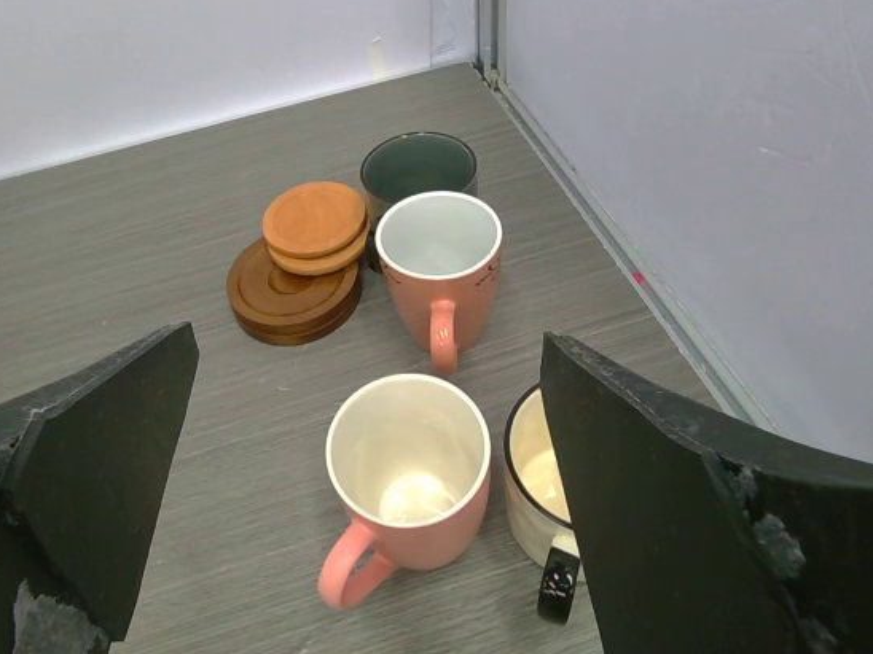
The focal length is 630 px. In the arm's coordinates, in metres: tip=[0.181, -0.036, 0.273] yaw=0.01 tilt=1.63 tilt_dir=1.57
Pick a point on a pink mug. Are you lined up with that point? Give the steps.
Pink mug: pixel (410, 438)
Going straight down, the gripper lands at: (446, 633)
Error right in the picture: about -0.010 m
Error up in the picture: about 0.087 m
Picture right, in the arm's axes = (cos(yaw), sin(yaw)) = (cos(0.01), sin(0.01)) = (1.000, 0.010)
Picture up, in the arm's axes = (-sin(yaw), cos(yaw)) = (-0.010, 1.000)
Move = error right * picture right + error up * picture up = -0.010 * (1.000, 0.010) + 0.087 * (-0.010, 1.000) = (-0.011, 0.087) m
New position = tip + move = (0.181, -0.036) + (-0.011, 0.087) = (0.170, 0.051) m
Length of the move = sqrt((-0.011)^2 + 0.087^2) = 0.088 m
Lined up (within 0.02 m)? 0.088 >= 0.02, so no
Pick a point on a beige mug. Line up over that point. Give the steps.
Beige mug: pixel (534, 467)
Going straight down, the gripper lands at: (446, 633)
Error right in the picture: about 0.059 m
Error up in the picture: about 0.076 m
Picture right, in the arm's axes = (cos(yaw), sin(yaw)) = (cos(0.01), sin(0.01)) = (1.000, 0.010)
Picture up, in the arm's axes = (-sin(yaw), cos(yaw)) = (-0.010, 1.000)
Move = error right * picture right + error up * picture up = 0.059 * (1.000, 0.010) + 0.076 * (-0.010, 1.000) = (0.058, 0.077) m
New position = tip + move = (0.181, -0.036) + (0.058, 0.077) = (0.239, 0.041) m
Length of the move = sqrt(0.058^2 + 0.077^2) = 0.096 m
Lined up already (within 0.02 m)? 0.096 >= 0.02, so no
